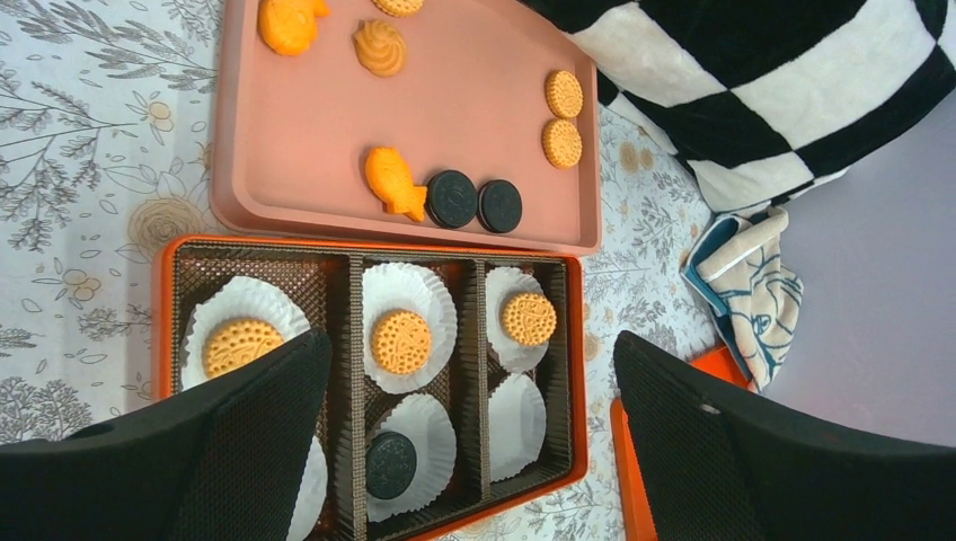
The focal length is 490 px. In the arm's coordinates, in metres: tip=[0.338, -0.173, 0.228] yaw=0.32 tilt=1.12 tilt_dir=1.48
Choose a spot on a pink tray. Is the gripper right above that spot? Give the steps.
Pink tray: at (472, 124)
Spot straight below the gripper: (266, 329)
Offset right in the picture ~ 0.158 m
Offset up in the picture ~ 0.175 m
Picture right, in the arm's axes = (cos(yaw), sin(yaw)) = (cos(0.32), sin(0.32)) = (0.949, 0.315)
Picture up, in the arm's axes = (-sin(yaw), cos(yaw)) = (-0.315, 0.949)
Move = offset right * picture right + offset up * picture up = 0.158 * (0.949, 0.315) + 0.175 * (-0.315, 0.949) = (0.095, 0.216) m
New position = tip + move = (0.338, -0.173) + (0.095, 0.216) = (0.433, 0.043) m
Length of the move = sqrt(0.095**2 + 0.216**2) = 0.236 m
Lined up (within 0.02 m)? 0.236 >= 0.02, so no
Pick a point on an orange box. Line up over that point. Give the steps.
Orange box: at (166, 294)
Spot straight below the gripper: (266, 329)
Offset right in the picture ~ -0.061 m
Offset up in the picture ~ 0.018 m
Picture right, in the arm's axes = (cos(yaw), sin(yaw)) = (cos(0.32), sin(0.32)) = (0.949, 0.315)
Picture up, in the arm's axes = (-sin(yaw), cos(yaw)) = (-0.315, 0.949)
Move = offset right * picture right + offset up * picture up = -0.061 * (0.949, 0.315) + 0.018 * (-0.315, 0.949) = (-0.064, -0.002) m
New position = tip + move = (0.338, -0.173) + (-0.064, -0.002) = (0.274, -0.175) m
Length of the move = sqrt((-0.064)**2 + (-0.002)**2) = 0.064 m
Lined up to begin with (within 0.02 m)? 0.064 >= 0.02, so no
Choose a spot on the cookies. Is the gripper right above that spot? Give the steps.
Cookies: at (401, 340)
Spot straight below the gripper: (266, 329)
Offset right in the picture ~ 0.095 m
Offset up in the picture ~ -0.008 m
Picture right, in the arm's axes = (cos(yaw), sin(yaw)) = (cos(0.32), sin(0.32)) = (0.949, 0.315)
Picture up, in the arm's axes = (-sin(yaw), cos(yaw)) = (-0.315, 0.949)
Move = offset right * picture right + offset up * picture up = 0.095 * (0.949, 0.315) + (-0.008) * (-0.315, 0.949) = (0.093, 0.022) m
New position = tip + move = (0.338, -0.173) + (0.093, 0.022) = (0.431, -0.151) m
Length of the move = sqrt(0.093**2 + 0.022**2) = 0.096 m
Lined up (within 0.02 m)? 0.096 >= 0.02, so no
